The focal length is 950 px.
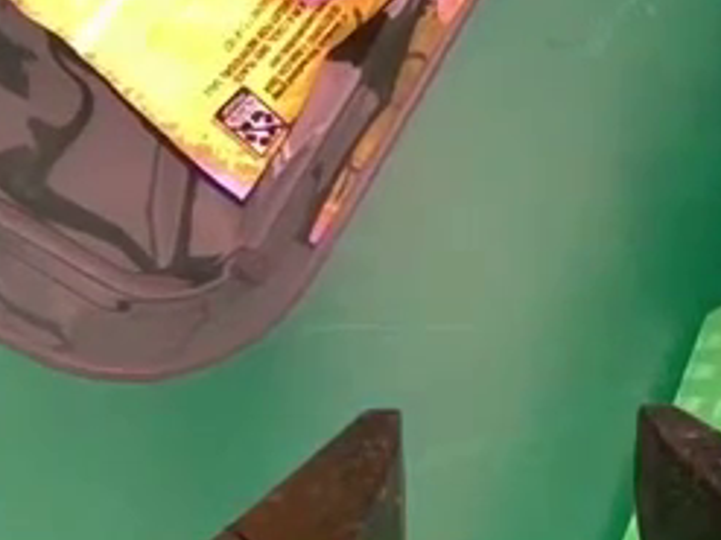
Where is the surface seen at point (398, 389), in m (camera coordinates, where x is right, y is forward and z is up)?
(0.008, 0.202, -0.025)

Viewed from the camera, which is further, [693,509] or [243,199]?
[243,199]

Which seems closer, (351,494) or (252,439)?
(351,494)

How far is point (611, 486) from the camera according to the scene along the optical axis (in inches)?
8.14

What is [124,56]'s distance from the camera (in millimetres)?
175

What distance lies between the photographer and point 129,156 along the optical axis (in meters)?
0.194

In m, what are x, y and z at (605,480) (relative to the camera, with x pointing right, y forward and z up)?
(0.055, 0.207, -0.047)

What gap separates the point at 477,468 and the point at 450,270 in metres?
0.043

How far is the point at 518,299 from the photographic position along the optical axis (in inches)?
8.11

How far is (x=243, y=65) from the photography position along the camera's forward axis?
0.184 meters

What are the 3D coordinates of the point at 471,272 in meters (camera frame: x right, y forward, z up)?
(0.024, 0.205, -0.001)

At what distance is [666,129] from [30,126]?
0.446 ft

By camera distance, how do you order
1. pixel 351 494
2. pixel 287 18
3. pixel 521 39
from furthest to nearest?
pixel 521 39
pixel 287 18
pixel 351 494

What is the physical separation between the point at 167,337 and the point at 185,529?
0.131 feet

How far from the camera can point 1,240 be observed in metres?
0.190

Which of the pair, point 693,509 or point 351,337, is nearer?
point 693,509

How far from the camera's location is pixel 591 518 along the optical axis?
206mm

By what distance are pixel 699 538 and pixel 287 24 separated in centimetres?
13.0

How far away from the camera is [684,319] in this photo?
21.1 cm

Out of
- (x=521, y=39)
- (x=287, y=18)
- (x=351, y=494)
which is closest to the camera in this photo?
(x=351, y=494)

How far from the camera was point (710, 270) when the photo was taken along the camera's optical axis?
21.2 cm

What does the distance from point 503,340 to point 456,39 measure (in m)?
0.066

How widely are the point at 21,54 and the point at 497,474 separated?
130 millimetres
